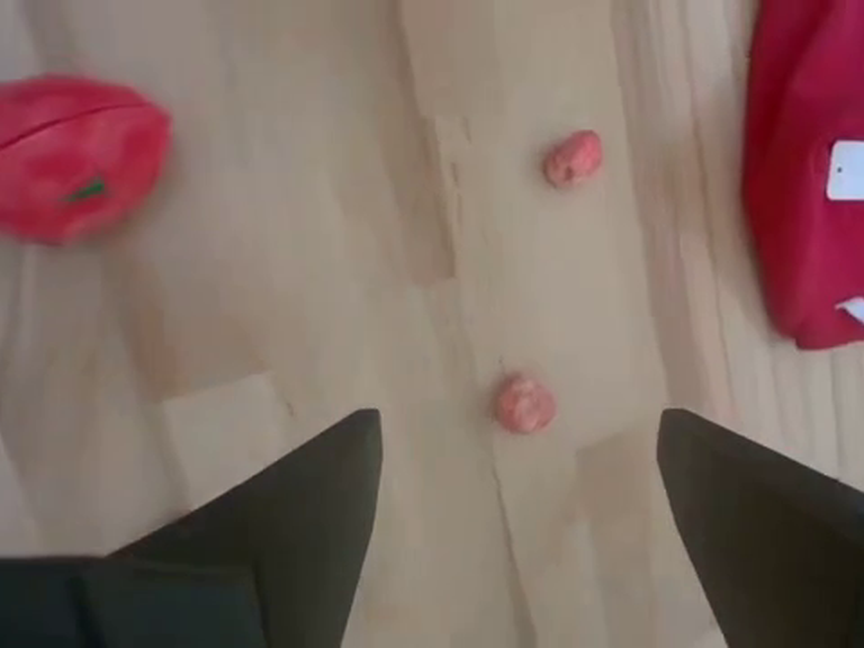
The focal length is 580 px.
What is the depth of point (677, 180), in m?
0.327
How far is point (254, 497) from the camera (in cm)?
7.0
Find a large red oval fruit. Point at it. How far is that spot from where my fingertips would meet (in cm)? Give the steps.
Where the fingertips would meet: pixel (529, 428), depth ≈ 10.9 cm
Large red oval fruit: pixel (49, 152), depth ≈ 16.9 cm
Forward = object depth - fingertip depth = 16.9 - 10.9 = 6.0 cm
Right of the fingertips ≈ -13.5 cm
Down from the fingertips ≈ -7.0 cm
Distance = √(forward² + right² + down²) = √(6.0² + (-13.5)² + (-7.0)²) = 16.3 cm
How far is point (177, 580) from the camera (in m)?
0.044
